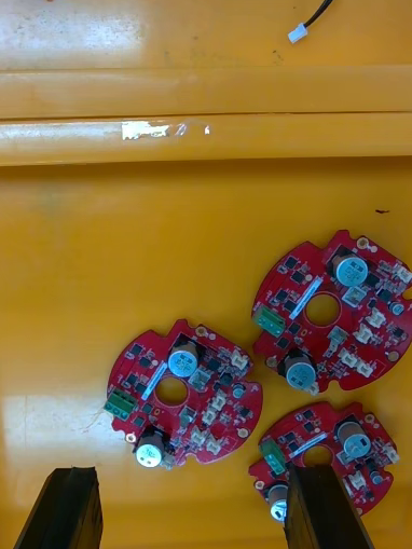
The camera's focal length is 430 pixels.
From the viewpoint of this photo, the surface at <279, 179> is 22.3 centimeters away.
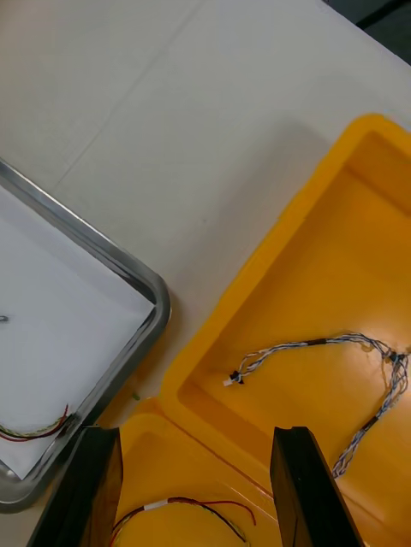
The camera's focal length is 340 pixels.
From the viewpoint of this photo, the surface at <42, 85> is 34.1 centimeters away.
